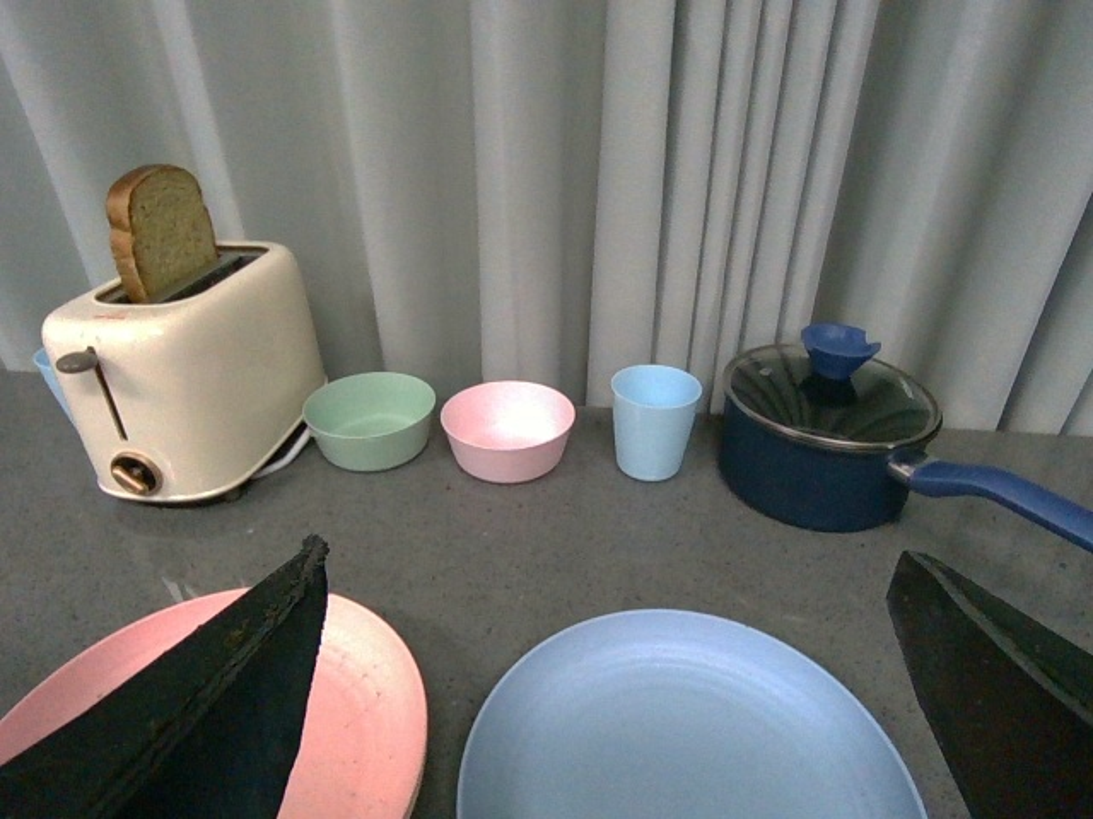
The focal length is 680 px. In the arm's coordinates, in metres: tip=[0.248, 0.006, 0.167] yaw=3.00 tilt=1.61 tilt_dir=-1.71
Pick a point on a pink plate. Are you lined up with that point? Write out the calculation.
Pink plate: pixel (368, 719)
Spot straight below the gripper: below the picture
Error right in the picture ~ -0.114 m
Error up in the picture ~ 0.173 m
Picture right, in the arm's axes = (cos(yaw), sin(yaw)) = (cos(3.00), sin(3.00)) = (-0.990, 0.141)
Picture up, in the arm's axes = (-sin(yaw), cos(yaw)) = (-0.141, -0.990)
Move = error right * picture right + error up * picture up = -0.114 * (-0.990, 0.141) + 0.173 * (-0.141, -0.990) = (0.088, -0.187) m
New position = tip + move = (0.248, 0.006) + (0.088, -0.187) = (0.336, -0.181) m
Distance to move = sqrt(0.088**2 + (-0.187)**2) = 0.207 m
Lined up (within 0.02 m)? 0.207 >= 0.02, so no
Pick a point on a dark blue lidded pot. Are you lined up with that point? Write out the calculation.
Dark blue lidded pot: pixel (827, 437)
Spot straight below the gripper: below the picture
Error right in the picture ~ 0.188 m
Error up in the picture ~ 0.348 m
Picture right, in the arm's axes = (cos(yaw), sin(yaw)) = (cos(3.00), sin(3.00)) = (-0.990, 0.141)
Picture up, in the arm's axes = (-sin(yaw), cos(yaw)) = (-0.141, -0.990)
Move = error right * picture right + error up * picture up = 0.188 * (-0.990, 0.141) + 0.348 * (-0.141, -0.990) = (-0.235, -0.318) m
New position = tip + move = (0.248, 0.006) + (-0.235, -0.318) = (0.013, -0.312) m
Distance to move = sqrt((-0.235)**2 + (-0.318)**2) = 0.395 m
Lined up (within 0.02 m)? 0.395 >= 0.02, so no
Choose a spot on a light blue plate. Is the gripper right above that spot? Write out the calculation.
Light blue plate: pixel (685, 726)
Spot straight below the gripper: below the picture
Error right in the picture ~ 0.062 m
Error up in the picture ~ 0.177 m
Picture right, in the arm's axes = (cos(yaw), sin(yaw)) = (cos(3.00), sin(3.00)) = (-0.990, 0.141)
Picture up, in the arm's axes = (-sin(yaw), cos(yaw)) = (-0.141, -0.990)
Move = error right * picture right + error up * picture up = 0.062 * (-0.990, 0.141) + 0.177 * (-0.141, -0.990) = (-0.086, -0.166) m
New position = tip + move = (0.248, 0.006) + (-0.086, -0.166) = (0.162, -0.160) m
Distance to move = sqrt((-0.086)**2 + (-0.166)**2) = 0.187 m
Lined up (within 0.02 m)? 0.187 >= 0.02, so no
